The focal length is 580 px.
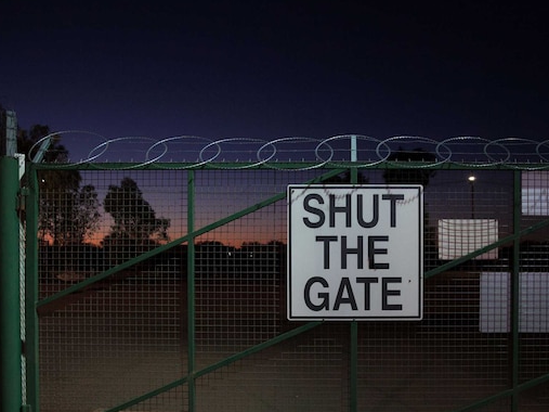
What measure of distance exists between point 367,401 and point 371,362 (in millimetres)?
2703

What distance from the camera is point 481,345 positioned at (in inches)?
209

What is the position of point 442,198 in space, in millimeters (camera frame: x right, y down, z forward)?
(1612, -67, 5482)

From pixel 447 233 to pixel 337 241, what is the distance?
1.07 m

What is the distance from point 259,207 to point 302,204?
413 millimetres

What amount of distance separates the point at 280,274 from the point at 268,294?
0.79 ft

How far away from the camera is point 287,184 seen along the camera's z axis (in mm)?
5607

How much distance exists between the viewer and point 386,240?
545 centimetres

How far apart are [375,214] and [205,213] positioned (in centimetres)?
161

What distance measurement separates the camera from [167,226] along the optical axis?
19.0 ft

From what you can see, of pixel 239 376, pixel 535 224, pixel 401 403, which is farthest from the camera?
pixel 239 376

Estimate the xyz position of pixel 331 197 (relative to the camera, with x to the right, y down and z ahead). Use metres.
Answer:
(0.55, -0.08, 5.51)

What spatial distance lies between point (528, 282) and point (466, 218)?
0.86 m

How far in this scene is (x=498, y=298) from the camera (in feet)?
17.8

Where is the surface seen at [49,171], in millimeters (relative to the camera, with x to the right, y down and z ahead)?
(-2182, -333, 6052)

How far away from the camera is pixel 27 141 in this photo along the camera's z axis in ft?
106

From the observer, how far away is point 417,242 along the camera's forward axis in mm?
5427

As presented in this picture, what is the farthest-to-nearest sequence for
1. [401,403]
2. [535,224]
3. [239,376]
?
[239,376]
[401,403]
[535,224]

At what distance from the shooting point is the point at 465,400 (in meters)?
7.37

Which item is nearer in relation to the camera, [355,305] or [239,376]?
[355,305]

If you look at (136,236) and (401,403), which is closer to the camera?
(136,236)

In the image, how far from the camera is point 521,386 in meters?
5.25

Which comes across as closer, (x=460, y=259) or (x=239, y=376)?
(x=460, y=259)
